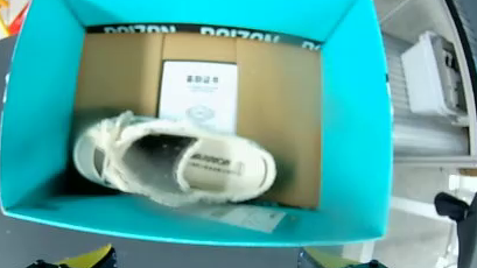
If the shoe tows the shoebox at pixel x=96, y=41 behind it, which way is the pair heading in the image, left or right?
right
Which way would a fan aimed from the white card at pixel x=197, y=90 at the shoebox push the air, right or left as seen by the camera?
left
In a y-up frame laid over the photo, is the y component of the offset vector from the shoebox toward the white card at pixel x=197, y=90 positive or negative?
negative
